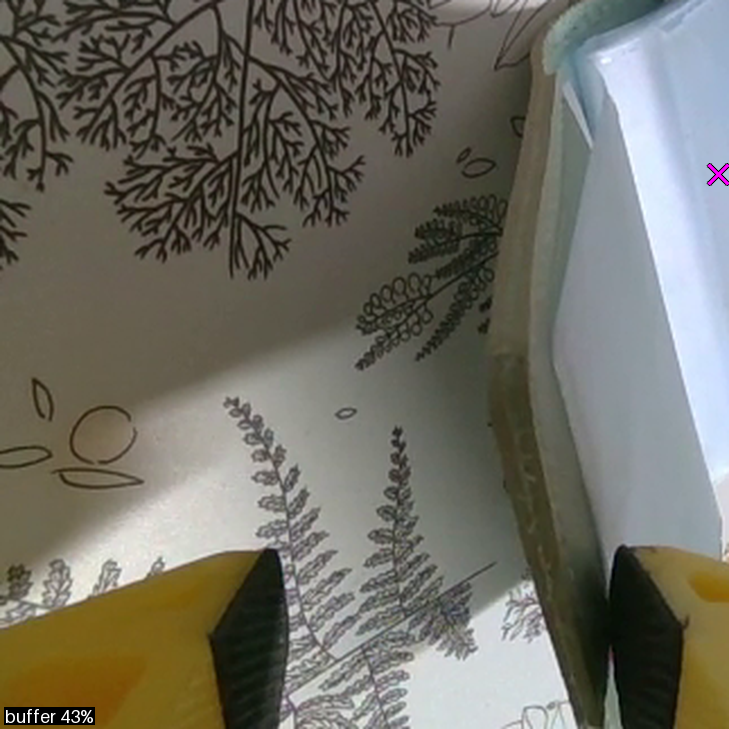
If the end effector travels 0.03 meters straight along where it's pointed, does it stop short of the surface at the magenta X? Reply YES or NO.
YES.

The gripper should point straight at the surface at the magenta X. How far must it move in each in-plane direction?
0.047 meters right, 0.020 meters up.

